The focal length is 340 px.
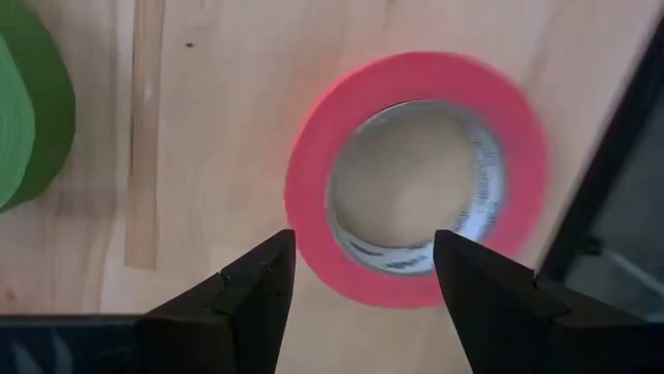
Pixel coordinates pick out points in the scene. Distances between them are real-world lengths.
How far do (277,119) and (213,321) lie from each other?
0.432ft

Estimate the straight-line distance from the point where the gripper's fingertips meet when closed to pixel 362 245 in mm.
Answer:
80

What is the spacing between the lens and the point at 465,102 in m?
0.145

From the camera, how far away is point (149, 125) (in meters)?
0.164

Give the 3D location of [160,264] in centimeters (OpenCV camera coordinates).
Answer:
(-9.8, 4.2, 18.8)

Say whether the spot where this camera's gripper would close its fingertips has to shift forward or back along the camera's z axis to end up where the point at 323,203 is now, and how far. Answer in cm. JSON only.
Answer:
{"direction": "forward", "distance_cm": 4.7}

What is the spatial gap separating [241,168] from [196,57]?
5.6 cm

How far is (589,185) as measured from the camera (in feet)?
0.625

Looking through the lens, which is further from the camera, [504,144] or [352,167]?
[352,167]

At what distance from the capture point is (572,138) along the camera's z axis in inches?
7.14

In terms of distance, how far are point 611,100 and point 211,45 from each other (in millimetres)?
206

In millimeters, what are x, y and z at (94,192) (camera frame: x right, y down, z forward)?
(-124, 1, 172)

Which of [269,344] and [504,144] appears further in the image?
[504,144]

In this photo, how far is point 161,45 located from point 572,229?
0.800 ft

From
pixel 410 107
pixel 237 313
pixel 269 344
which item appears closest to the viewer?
pixel 237 313

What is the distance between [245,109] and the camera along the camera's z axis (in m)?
0.165

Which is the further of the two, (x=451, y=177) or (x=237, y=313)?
(x=451, y=177)

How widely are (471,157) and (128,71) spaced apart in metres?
0.176

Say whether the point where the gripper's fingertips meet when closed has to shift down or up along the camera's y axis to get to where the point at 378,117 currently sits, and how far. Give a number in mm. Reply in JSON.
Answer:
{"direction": "up", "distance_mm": 50}

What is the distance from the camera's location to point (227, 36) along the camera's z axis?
0.505ft

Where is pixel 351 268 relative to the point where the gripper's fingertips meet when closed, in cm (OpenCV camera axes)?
(-0.2, 2.1, 6.1)

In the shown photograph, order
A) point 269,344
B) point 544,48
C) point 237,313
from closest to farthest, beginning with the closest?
point 237,313
point 269,344
point 544,48

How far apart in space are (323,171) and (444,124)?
0.234 ft

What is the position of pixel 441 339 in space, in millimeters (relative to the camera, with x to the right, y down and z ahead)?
(70, 98, 219)

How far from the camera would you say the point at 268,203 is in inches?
7.12

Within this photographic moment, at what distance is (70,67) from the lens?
0.153 meters

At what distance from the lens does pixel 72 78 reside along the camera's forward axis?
6.07 inches
